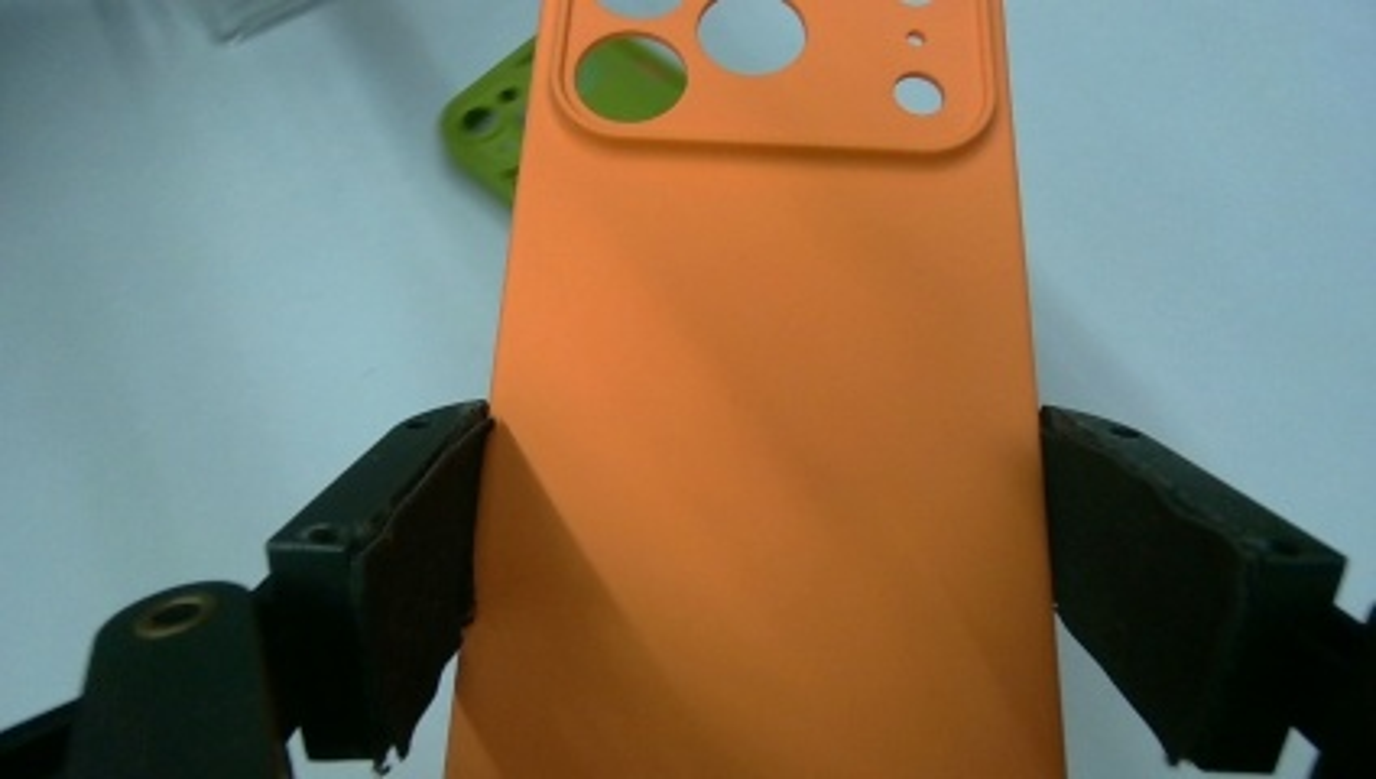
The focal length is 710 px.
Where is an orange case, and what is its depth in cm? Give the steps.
Pixel: (767, 576)
Edge pixels: (496, 389), (1034, 386)
Size in pixels = √((1034 - 496)² + (389 - 386)²) = 538 px
True size ≈ 6.5 cm
Depth = focal length · true size / size in pixels = 710 · 6.5 / 538 = 8.6 cm
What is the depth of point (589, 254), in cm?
8.9
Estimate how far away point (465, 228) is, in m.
0.236
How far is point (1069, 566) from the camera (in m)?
0.079
